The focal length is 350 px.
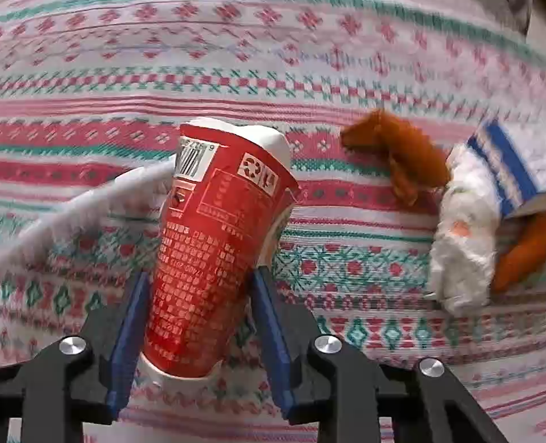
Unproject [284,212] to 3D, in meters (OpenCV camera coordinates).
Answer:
(0.004, -0.003, 0.135)

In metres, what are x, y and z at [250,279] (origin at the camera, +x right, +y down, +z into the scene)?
(-0.008, 0.020, 0.121)

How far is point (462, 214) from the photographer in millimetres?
152

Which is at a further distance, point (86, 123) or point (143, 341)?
point (86, 123)

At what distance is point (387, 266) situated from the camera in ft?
0.545

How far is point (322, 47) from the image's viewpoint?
8.14 inches

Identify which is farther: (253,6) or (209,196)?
(253,6)

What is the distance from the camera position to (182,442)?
0.432ft

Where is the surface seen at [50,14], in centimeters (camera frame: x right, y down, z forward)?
(-17.0, -16.6, 20.2)

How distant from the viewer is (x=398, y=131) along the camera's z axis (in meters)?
0.170

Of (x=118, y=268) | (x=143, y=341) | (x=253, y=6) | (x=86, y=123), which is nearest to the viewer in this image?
(x=143, y=341)

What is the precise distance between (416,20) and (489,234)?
174mm

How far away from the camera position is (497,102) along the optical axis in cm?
21.1

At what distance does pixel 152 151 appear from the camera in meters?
0.176

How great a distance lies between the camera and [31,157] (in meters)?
0.168

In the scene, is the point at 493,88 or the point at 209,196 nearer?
the point at 209,196

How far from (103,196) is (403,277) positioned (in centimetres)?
15.7

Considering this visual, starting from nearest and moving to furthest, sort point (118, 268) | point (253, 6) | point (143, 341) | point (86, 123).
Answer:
point (143, 341)
point (118, 268)
point (86, 123)
point (253, 6)

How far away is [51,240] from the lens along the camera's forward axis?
0.507 feet

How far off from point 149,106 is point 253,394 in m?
0.161

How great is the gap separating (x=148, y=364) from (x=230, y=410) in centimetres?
5.4

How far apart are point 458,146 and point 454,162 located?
0.019 meters

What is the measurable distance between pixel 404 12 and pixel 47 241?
29.0 centimetres
